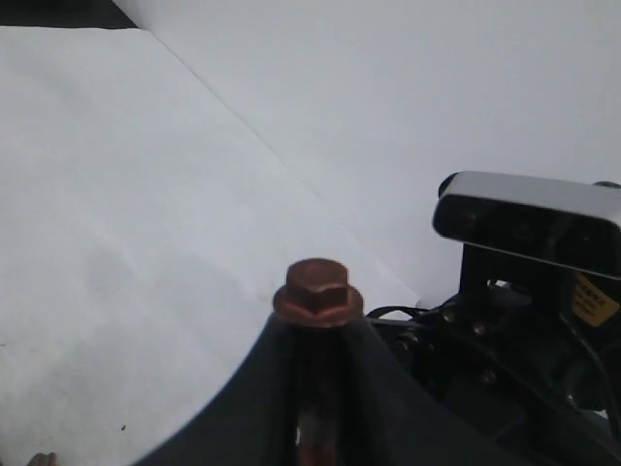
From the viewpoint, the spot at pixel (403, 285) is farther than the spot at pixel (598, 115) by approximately 197 mm.
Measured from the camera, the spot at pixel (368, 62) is 593 mm away.
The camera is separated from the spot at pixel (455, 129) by 581 mm.
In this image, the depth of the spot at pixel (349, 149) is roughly 645 mm.
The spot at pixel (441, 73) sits 563 mm from the camera.
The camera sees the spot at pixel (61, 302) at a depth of 352 mm.
